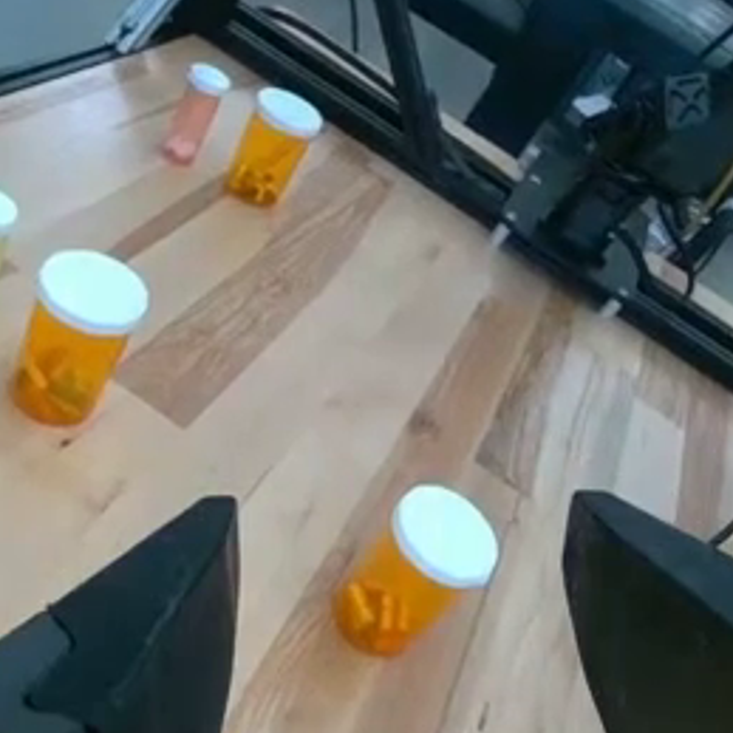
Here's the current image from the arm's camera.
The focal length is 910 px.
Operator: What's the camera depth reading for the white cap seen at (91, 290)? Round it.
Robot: 0.37 metres
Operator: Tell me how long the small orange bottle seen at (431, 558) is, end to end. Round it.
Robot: 0.08 metres
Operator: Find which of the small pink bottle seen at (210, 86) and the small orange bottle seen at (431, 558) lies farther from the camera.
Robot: the small pink bottle
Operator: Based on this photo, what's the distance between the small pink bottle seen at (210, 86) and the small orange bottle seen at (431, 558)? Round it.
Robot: 0.37 metres
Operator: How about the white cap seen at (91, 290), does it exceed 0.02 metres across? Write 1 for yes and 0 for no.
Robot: 1
